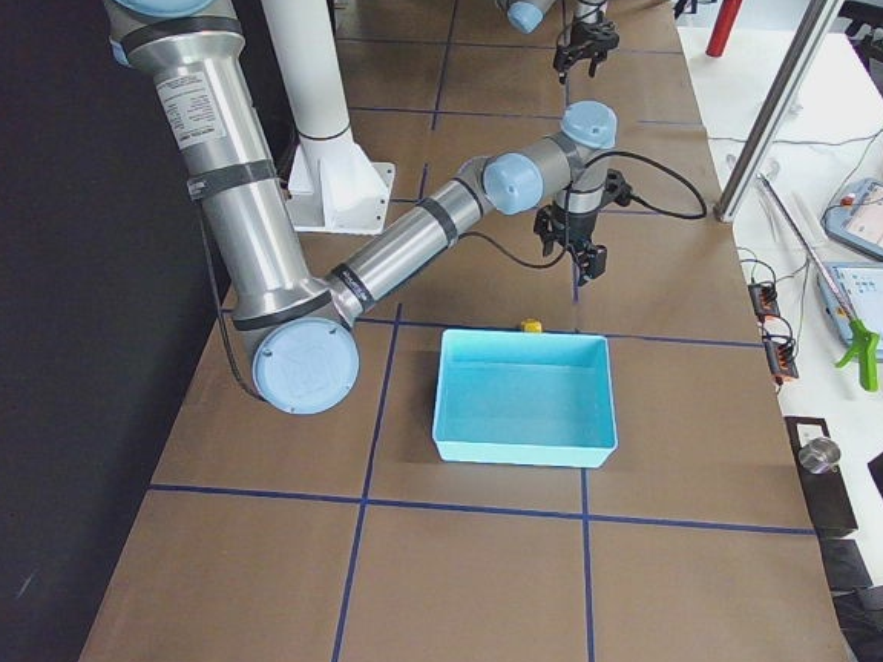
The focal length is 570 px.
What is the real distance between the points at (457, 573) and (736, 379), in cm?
68.9
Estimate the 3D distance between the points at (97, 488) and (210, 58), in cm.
84.9
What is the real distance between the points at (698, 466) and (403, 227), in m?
0.700
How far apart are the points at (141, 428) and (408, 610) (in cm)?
68.6
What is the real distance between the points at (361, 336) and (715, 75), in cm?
165.8
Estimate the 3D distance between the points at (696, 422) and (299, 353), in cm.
81.5
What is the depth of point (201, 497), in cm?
102.9
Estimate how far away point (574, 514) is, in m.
1.010
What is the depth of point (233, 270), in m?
0.628
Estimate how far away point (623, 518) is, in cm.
100.4
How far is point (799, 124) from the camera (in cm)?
185.6
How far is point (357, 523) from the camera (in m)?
1.001
